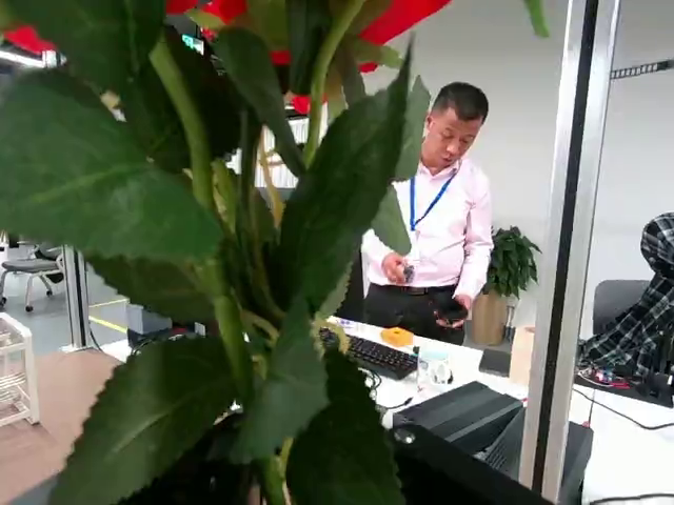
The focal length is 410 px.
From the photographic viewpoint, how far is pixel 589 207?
38.3cm

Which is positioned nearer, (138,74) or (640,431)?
(138,74)

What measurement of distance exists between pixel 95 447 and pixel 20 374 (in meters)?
0.912

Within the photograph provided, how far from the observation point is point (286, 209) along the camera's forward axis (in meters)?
0.082

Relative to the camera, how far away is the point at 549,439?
17.21 inches

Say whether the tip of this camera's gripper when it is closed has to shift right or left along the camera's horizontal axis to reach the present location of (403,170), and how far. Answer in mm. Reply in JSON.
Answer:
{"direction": "right", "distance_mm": 27}

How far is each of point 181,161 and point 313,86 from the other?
1.37 inches

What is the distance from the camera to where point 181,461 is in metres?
0.077

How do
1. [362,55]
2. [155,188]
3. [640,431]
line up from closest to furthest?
[155,188], [362,55], [640,431]

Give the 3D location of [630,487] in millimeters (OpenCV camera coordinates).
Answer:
(465, 367, 648)

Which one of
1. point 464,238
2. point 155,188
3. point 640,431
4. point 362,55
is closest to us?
point 155,188

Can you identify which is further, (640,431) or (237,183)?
(640,431)

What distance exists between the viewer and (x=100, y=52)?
65mm

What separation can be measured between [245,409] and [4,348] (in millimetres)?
874

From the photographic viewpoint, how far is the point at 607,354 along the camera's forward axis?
1.517 meters

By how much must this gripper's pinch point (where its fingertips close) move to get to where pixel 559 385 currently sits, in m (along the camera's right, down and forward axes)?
(0.238, 0.082, 0.266)

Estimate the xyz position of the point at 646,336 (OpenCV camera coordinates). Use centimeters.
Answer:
(109.1, 27.7, 143.7)

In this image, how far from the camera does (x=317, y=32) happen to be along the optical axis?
0.090m

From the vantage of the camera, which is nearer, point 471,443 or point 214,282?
point 214,282

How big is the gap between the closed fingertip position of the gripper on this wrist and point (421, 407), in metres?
0.677

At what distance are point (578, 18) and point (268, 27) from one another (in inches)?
15.73

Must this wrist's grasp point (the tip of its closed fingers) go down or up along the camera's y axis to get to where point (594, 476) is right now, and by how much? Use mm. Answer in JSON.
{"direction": "down", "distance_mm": 311}

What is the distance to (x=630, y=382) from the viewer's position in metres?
0.972

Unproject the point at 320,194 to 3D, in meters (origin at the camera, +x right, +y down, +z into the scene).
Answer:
(-0.003, -0.012, 0.076)

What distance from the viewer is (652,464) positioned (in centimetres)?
70.6

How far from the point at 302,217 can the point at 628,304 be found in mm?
1947

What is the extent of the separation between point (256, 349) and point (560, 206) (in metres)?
0.395
